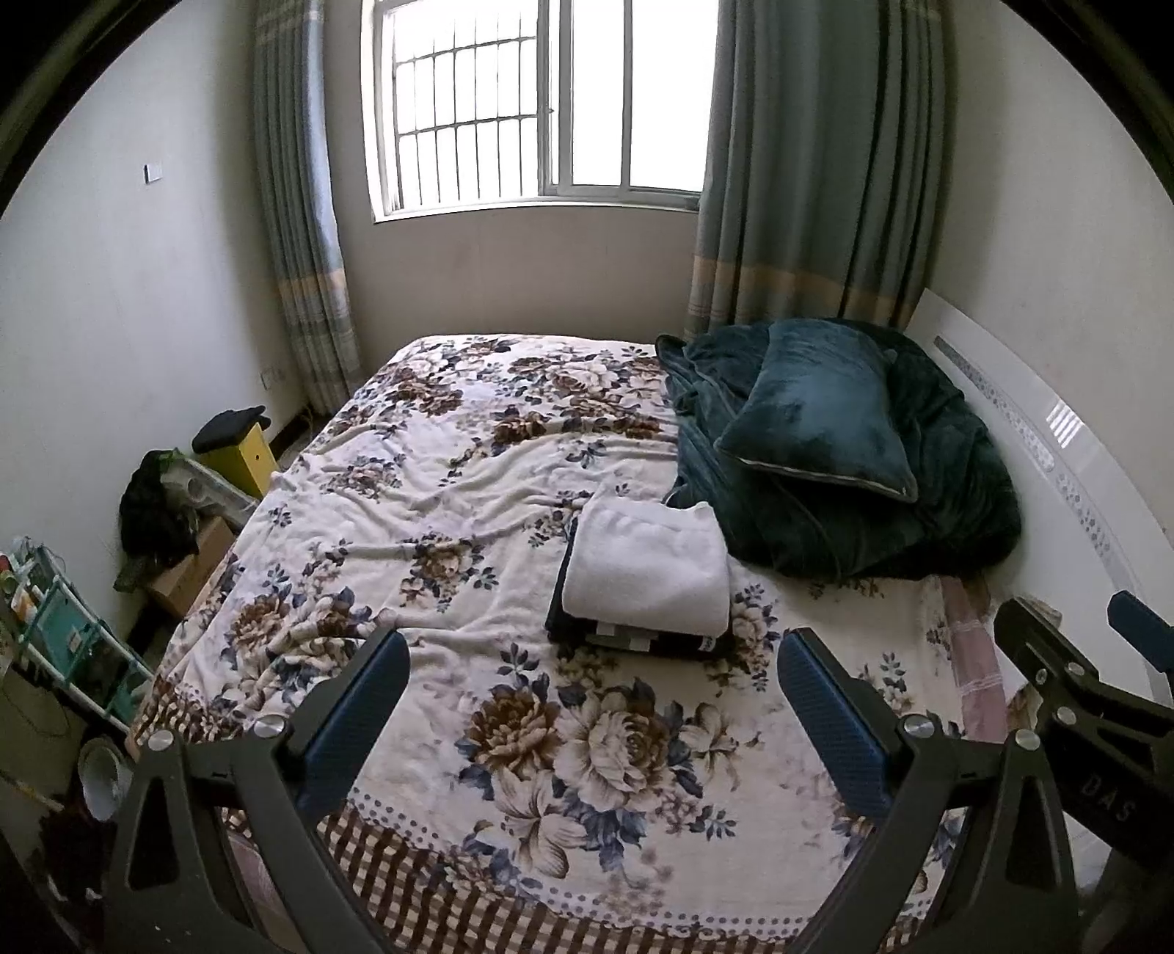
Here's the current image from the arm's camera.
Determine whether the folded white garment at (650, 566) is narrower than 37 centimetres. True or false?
True
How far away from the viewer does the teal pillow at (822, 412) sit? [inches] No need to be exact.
31 inches
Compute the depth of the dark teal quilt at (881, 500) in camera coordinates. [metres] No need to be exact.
0.72 metres
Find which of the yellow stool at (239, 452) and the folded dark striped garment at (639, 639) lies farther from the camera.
The yellow stool
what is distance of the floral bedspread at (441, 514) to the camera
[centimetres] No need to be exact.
90 centimetres
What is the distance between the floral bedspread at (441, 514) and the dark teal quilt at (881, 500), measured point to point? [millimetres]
873 millimetres
